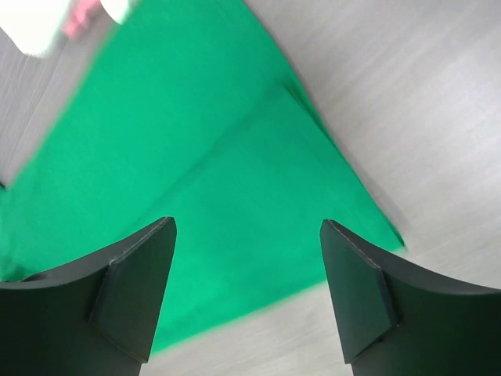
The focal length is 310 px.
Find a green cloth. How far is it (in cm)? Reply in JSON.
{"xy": [190, 124], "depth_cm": 27.2}
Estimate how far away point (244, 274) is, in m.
0.310
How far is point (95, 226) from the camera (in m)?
0.362
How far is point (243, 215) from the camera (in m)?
0.286
